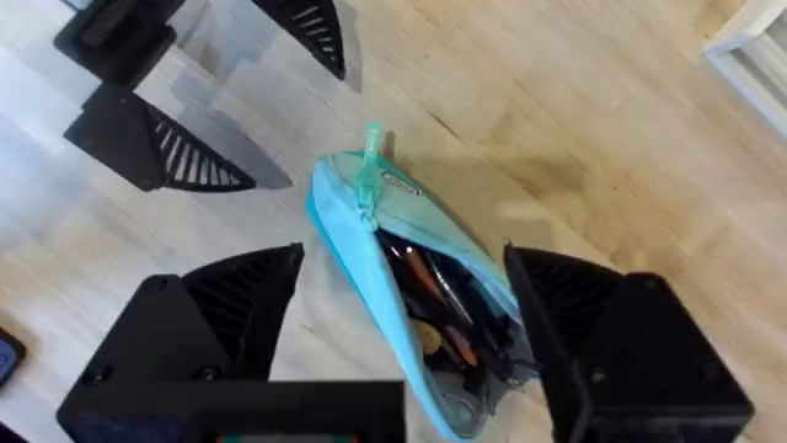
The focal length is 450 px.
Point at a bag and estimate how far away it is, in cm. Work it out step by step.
Pixel: (427, 281)
Endpoints: (349, 151), (498, 399)
Size in pixels = sqrt((498 - 349)**2 + (399 - 151)**2) = 289 px
Actual size ~ 22.2 cm
Distance = focal length * actual size / size in pixels = 450 * 22.2 / 289 = 34.6 cm
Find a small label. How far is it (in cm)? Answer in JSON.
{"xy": [411, 191], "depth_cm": 33.7}
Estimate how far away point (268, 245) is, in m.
0.385
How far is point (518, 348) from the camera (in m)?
0.355
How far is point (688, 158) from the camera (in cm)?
38.0
